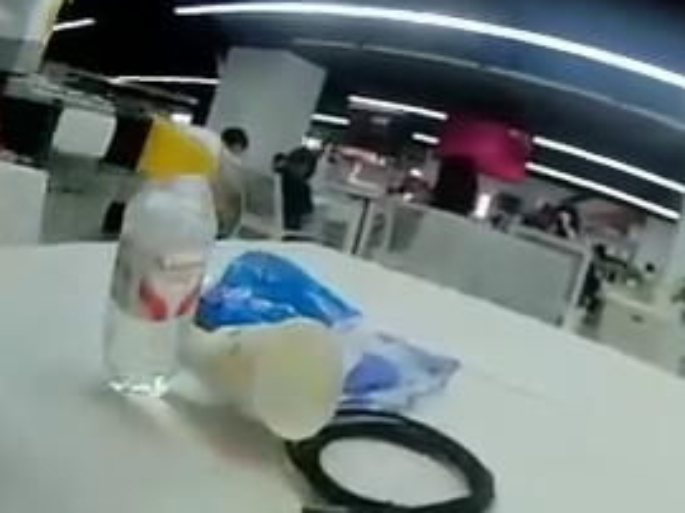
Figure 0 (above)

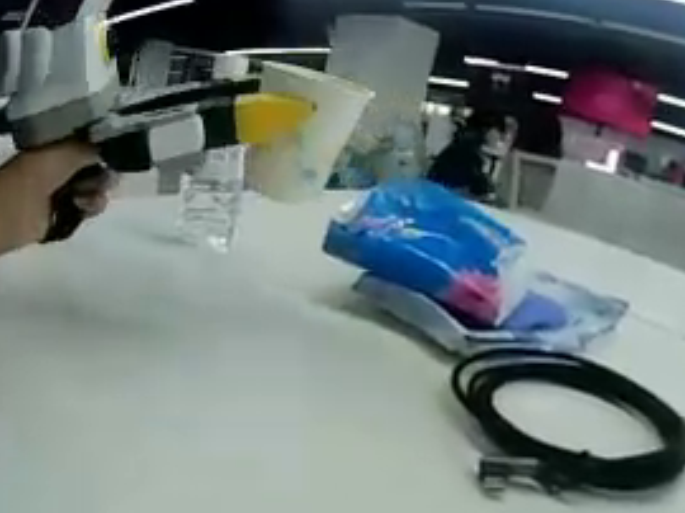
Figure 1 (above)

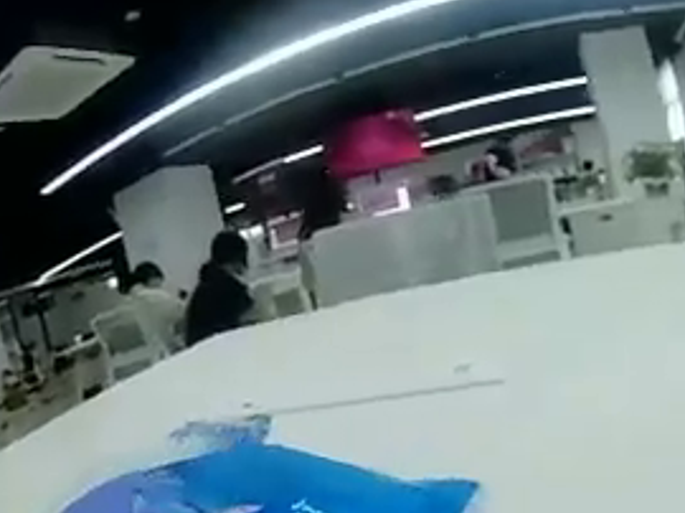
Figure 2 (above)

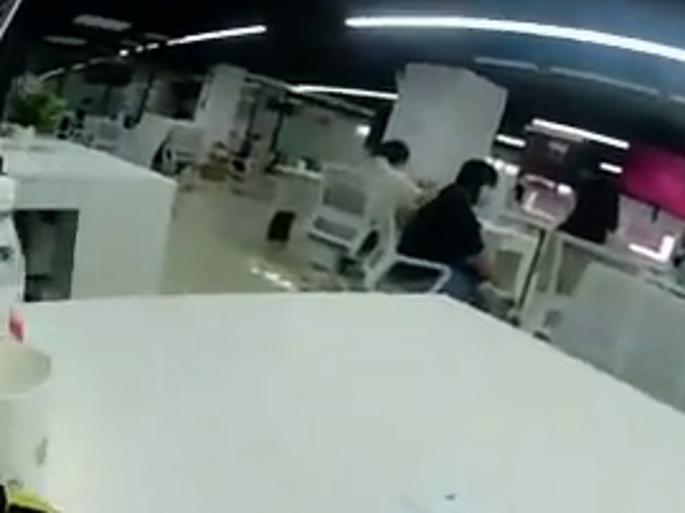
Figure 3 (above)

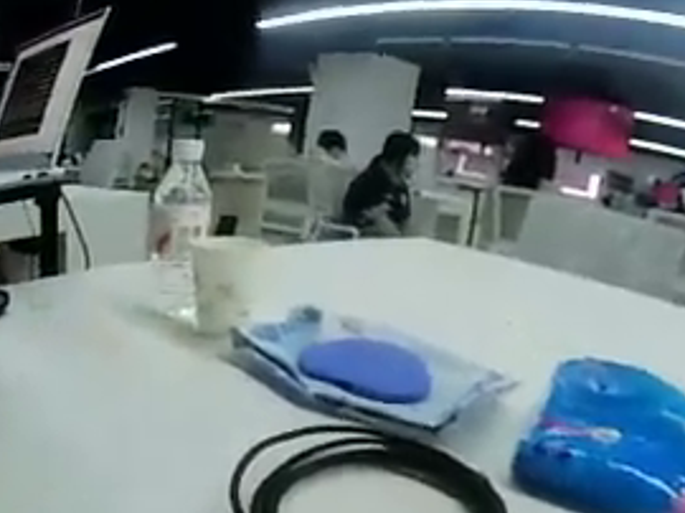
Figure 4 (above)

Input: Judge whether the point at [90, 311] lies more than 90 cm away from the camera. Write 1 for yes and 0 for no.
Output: 0
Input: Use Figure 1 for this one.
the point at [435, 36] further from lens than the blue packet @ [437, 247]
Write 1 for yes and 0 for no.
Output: 1
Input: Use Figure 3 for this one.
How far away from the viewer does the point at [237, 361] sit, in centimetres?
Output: 55
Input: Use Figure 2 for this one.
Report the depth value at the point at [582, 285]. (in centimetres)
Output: 63
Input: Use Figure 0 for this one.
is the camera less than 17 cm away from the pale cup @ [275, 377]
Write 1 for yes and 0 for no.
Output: 0
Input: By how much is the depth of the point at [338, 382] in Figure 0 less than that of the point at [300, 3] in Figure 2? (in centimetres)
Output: 338
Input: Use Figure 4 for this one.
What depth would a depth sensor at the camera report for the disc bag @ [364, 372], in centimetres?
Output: 40
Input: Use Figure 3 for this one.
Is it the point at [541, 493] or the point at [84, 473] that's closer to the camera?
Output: point at [84, 473]
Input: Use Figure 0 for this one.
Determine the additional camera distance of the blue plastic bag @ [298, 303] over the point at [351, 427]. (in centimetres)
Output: 8
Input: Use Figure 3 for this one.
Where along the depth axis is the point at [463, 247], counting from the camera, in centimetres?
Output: 287
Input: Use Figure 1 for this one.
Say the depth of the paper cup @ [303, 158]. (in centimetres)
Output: 37
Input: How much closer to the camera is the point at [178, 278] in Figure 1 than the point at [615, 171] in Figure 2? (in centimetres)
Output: 453
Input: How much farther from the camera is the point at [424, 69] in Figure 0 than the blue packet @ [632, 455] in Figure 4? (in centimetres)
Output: 533
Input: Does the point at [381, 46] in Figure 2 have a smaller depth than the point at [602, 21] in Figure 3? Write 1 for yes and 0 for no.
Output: 0
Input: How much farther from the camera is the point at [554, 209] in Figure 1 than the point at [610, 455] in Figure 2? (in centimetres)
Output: 121
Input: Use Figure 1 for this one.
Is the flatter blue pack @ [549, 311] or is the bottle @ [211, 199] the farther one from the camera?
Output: bottle
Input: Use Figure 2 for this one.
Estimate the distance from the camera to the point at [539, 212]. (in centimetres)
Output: 237
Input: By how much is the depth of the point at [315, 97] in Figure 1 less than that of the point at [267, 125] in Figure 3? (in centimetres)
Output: 472
